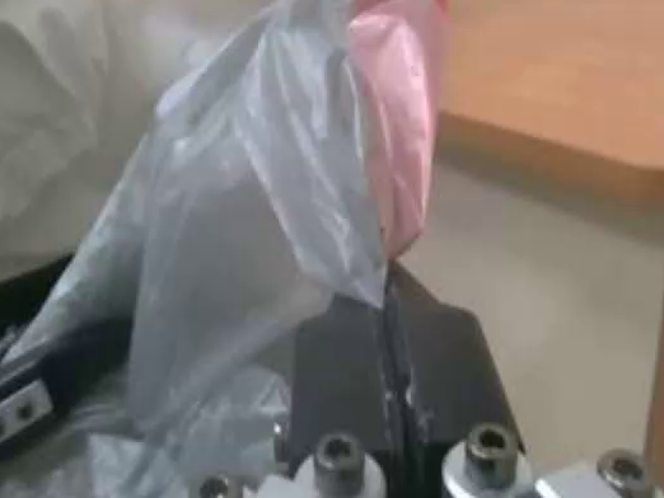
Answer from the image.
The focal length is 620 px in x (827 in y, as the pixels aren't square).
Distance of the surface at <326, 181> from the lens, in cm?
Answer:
14.4 centimetres, roughly.
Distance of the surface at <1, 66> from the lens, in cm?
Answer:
41.8 centimetres, roughly.
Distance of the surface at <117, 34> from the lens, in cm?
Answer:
53.9 centimetres, roughly.
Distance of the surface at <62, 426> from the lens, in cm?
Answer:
20.9 centimetres, roughly.
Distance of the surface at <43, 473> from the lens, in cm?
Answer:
19.9 centimetres, roughly.
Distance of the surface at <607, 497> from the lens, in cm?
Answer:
7.9 centimetres, roughly.
